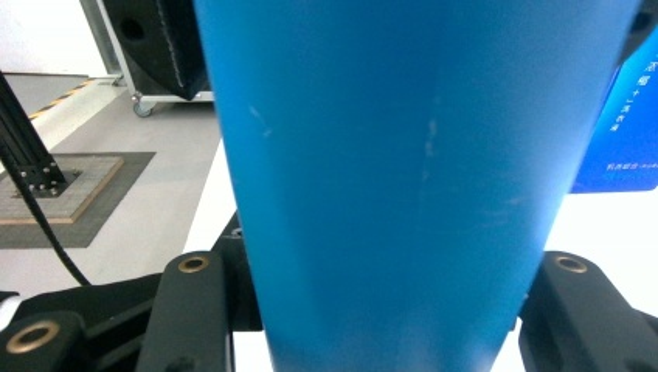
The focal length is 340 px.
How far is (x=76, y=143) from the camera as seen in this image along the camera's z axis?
168.9cm

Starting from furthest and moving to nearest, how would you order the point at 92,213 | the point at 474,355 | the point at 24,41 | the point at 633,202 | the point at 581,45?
the point at 24,41
the point at 92,213
the point at 633,202
the point at 474,355
the point at 581,45

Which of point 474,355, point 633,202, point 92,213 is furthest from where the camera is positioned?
point 92,213

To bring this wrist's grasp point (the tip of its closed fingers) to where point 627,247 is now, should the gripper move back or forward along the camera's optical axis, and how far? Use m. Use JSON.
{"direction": "forward", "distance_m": 0.120}

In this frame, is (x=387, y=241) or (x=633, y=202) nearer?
(x=387, y=241)

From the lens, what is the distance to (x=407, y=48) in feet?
0.111

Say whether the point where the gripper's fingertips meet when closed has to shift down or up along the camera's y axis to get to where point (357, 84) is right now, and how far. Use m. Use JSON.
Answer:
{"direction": "up", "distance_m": 0.017}

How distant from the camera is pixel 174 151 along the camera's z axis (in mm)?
1631

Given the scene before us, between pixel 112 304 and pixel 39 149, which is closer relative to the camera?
pixel 112 304

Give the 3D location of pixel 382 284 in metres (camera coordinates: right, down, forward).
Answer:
(0.008, 0.015, 0.051)

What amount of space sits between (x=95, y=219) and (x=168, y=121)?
2.717 ft

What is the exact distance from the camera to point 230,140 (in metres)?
0.046

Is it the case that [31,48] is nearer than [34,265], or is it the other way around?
[34,265]

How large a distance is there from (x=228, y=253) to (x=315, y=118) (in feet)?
0.186

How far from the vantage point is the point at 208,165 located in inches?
60.37

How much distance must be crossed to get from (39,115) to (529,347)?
2.582m

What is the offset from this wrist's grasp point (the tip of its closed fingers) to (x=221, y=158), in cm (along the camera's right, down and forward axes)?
(-11.2, -3.2, 21.4)

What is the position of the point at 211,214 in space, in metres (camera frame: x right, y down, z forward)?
(-0.090, 0.023, 0.260)

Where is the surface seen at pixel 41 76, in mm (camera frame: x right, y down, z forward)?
(-2157, -819, 2515)

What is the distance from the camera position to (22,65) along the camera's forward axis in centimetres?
246.3

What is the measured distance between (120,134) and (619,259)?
2034mm

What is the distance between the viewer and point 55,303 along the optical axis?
286mm

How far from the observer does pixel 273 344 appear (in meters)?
0.070

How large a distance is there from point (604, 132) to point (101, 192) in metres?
1.573

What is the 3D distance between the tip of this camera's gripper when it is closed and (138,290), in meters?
0.284

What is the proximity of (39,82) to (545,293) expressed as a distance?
3.229m

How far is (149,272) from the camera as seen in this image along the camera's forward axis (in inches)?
40.72
